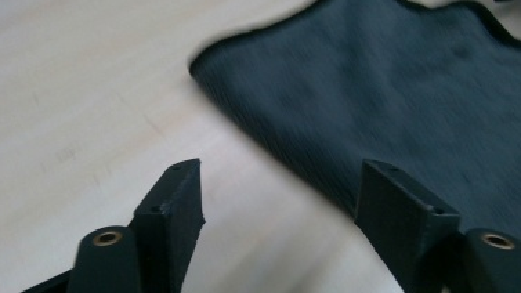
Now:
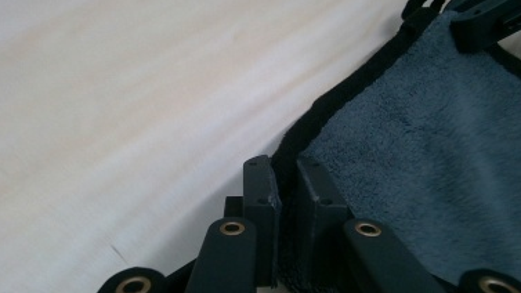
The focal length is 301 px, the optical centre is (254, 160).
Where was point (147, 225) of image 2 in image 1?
[142, 90]
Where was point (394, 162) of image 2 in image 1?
[316, 52]
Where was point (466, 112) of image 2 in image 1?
[378, 24]
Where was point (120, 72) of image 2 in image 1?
[130, 11]
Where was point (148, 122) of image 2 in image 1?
[147, 38]
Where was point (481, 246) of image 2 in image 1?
[370, 97]
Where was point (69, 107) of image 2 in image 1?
[94, 31]
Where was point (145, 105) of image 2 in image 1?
[146, 29]
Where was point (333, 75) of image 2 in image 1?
[285, 9]
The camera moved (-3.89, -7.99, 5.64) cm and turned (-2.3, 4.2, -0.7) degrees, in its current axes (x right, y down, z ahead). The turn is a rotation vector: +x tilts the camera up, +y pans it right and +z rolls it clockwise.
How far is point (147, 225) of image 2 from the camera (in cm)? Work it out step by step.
Match in image 1: (142, 90)
Lens distortion: small
Without the rotation = (142, 90) rotated by (2.3, -4.2, 0.7) degrees = (116, 73)
Disparity in y = 73 - 225 = -152 px
Pixels from centre = 73 - 160 = -87 px
Depth = (focal length * move down - pixels from centre * move ahead) / disparity = (301 * (-7.99) - (-87) * 5.64) / (-152) = (-2404.99 - (-490.68)) / (-152) = -1914.31 / (-152) = 12.6 cm
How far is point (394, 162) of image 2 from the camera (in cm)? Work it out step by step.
Match in image 1: (316, 52)
Lens distortion: small
Without the rotation = (316, 52) rotated by (2.3, -4.2, 0.7) degrees = (295, 40)
Disparity in y = 40 - 162 = -122 px
Pixels from centre = 40 - 160 = -120 px
Depth = (focal length * move down - pixels from centre * move ahead) / disparity = (301 * (-7.99) - (-120) * 5.64) / (-122) = (-2404.99 - (-676.8)) / (-122) = -1728.19 / (-122) = 14.2 cm
